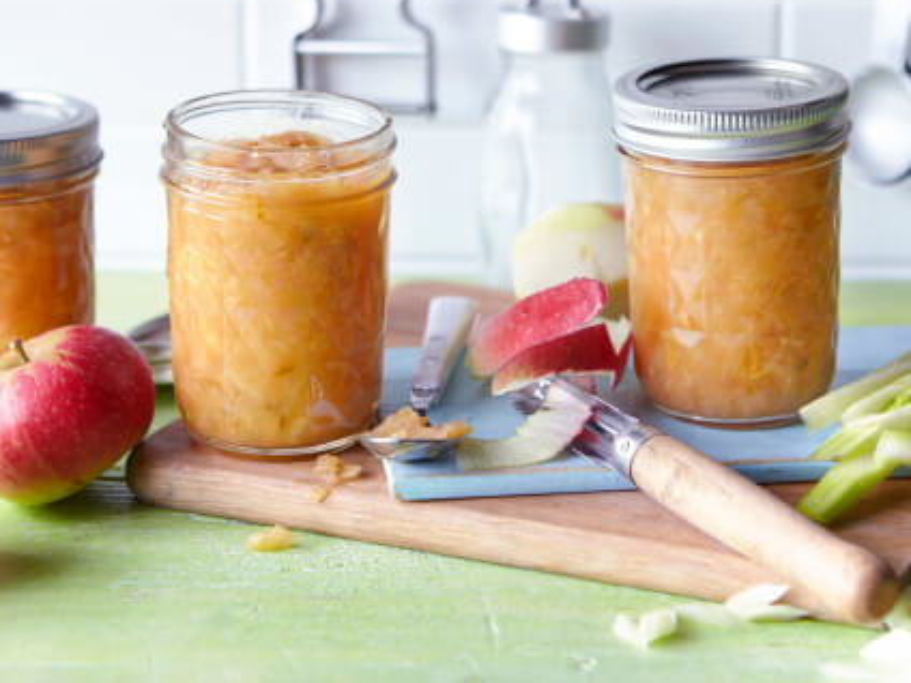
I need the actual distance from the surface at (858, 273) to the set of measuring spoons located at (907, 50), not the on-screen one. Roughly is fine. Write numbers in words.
Eleven centimetres.
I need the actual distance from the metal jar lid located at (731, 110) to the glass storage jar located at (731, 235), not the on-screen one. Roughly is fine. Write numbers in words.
Four centimetres.
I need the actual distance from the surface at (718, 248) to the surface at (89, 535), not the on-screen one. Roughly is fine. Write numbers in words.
Twenty-one centimetres.
